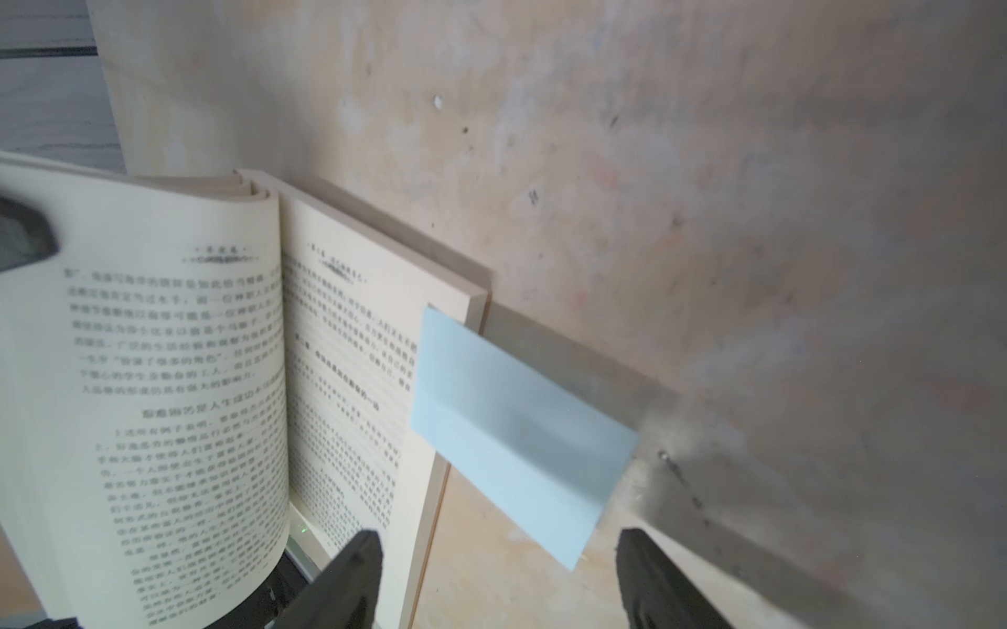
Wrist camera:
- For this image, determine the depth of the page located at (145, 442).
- Maybe 14.6 cm.
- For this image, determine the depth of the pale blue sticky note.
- Maybe 11.2 cm.
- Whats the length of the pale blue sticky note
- Looks like 7.5 cm.
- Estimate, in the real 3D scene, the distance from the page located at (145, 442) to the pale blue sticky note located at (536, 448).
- 16.2 cm
